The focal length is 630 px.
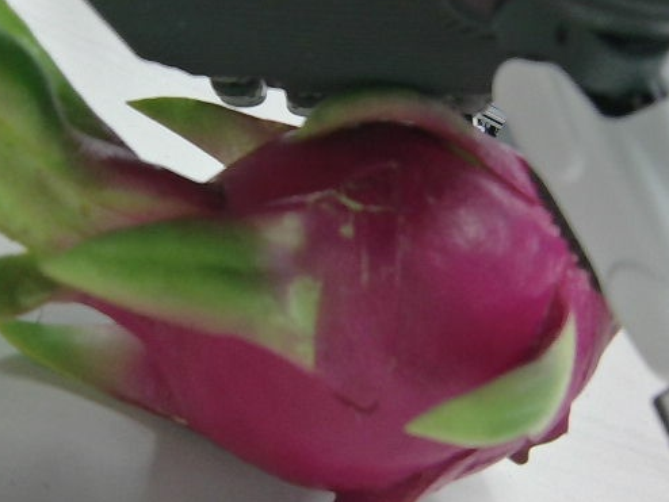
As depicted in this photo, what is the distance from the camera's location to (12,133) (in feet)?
0.387

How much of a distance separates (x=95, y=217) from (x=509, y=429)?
0.300ft

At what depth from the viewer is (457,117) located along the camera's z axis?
4.80 inches

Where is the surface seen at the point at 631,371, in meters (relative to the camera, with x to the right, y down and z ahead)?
(0.185, 0.075, 0.397)

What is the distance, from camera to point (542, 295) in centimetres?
12.0

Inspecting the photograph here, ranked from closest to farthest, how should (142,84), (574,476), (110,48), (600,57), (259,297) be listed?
(600,57)
(259,297)
(574,476)
(142,84)
(110,48)

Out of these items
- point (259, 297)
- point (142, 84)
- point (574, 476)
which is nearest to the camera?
point (259, 297)

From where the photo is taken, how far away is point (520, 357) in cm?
11.8

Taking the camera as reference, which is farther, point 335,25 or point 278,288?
point 278,288

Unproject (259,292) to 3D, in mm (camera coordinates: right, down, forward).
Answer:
(-13, 7, 110)

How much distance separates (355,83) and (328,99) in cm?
2.3

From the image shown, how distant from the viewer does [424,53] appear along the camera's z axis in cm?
8.8

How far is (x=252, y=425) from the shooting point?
0.140m

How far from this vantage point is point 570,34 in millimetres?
69

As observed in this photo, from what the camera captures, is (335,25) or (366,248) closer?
(335,25)

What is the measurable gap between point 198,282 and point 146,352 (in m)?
0.063

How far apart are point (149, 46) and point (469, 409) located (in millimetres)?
80

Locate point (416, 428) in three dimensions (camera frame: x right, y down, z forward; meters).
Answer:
(0.015, 0.033, 0.119)

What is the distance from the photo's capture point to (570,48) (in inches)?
2.76

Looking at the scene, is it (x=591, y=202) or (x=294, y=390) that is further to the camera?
(x=294, y=390)

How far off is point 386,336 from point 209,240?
37 mm

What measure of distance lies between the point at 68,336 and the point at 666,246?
14.7cm

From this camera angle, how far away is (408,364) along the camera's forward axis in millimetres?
116
